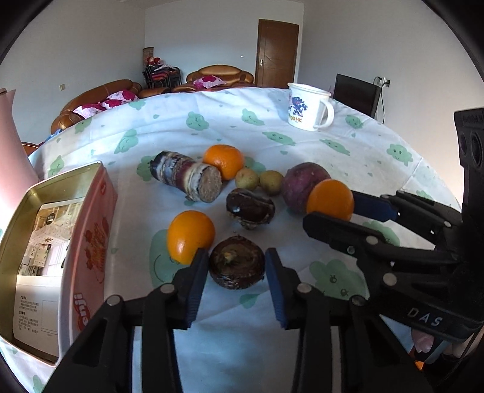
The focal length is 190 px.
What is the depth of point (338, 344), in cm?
9.5
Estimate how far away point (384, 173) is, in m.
0.257
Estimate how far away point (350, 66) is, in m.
1.422
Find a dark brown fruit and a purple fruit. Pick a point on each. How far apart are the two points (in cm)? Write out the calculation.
Dark brown fruit: pixel (236, 262), depth ≈ 11.0 cm
Purple fruit: pixel (299, 180), depth ≈ 15.2 cm
Difference across the image ≈ 7.8 cm
Depth difference = 15.2 - 11.0 = 4.2 cm
Distance = √(difference across the image² + depth difference²) = √(7.8² + 4.2²) = 8.9 cm
